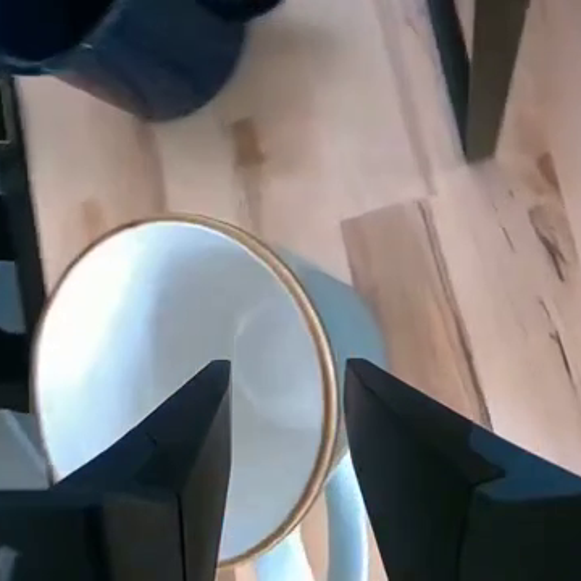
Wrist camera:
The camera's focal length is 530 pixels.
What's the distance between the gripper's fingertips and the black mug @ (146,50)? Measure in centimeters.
16 cm

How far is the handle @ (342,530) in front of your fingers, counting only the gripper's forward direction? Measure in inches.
3 in

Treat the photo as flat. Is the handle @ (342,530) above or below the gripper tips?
below

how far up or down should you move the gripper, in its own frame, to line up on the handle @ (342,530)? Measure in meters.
down by 0.12 m

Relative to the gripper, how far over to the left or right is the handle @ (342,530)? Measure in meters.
right by 0.03 m

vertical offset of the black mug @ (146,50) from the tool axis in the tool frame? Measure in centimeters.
up by 7 cm

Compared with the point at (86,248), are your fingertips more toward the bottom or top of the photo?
bottom

